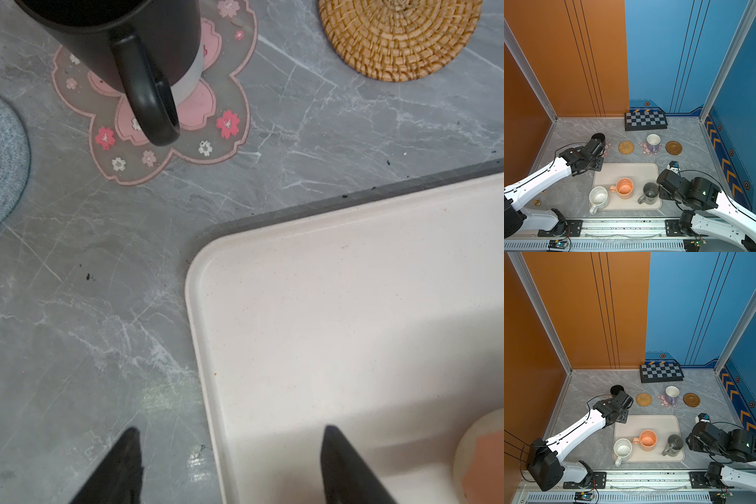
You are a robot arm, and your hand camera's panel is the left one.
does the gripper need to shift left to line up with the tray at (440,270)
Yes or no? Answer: no
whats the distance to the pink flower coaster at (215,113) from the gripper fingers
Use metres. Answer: 0.208m
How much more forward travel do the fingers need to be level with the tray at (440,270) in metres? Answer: 0.133m
